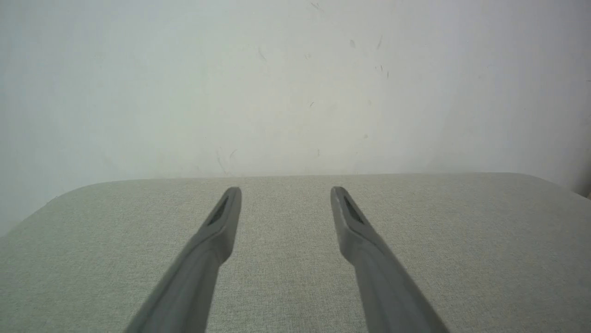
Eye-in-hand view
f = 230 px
Point column 163, row 100 has a depth from the camera of 523 mm.
The distance between the lens and point column 242, row 168 is 620 mm.
Looking at point column 139, row 144 and point column 434, row 192, what sits nearer the lens is point column 434, row 192.
Measured point to point, point column 139, row 144 and point column 509, row 25 are 965 mm apart.
